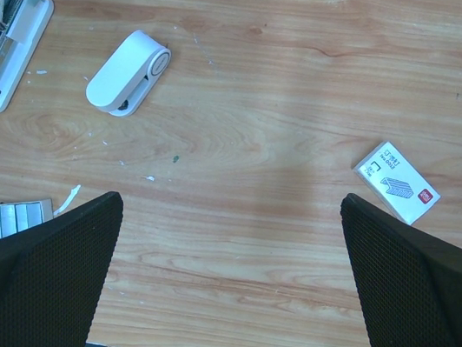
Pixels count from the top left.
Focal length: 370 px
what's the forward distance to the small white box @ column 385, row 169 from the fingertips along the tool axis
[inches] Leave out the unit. 3.1
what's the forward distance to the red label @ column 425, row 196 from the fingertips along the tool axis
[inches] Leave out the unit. 2.5
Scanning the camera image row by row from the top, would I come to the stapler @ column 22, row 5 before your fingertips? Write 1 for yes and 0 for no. 1
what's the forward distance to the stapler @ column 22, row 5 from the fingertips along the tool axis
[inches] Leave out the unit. 7.0
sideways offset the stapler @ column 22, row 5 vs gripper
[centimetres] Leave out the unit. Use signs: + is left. 15.9
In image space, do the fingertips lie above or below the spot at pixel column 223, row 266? above
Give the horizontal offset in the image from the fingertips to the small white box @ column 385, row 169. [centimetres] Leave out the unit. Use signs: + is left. -10.5
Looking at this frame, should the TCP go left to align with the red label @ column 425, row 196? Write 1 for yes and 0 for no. 0
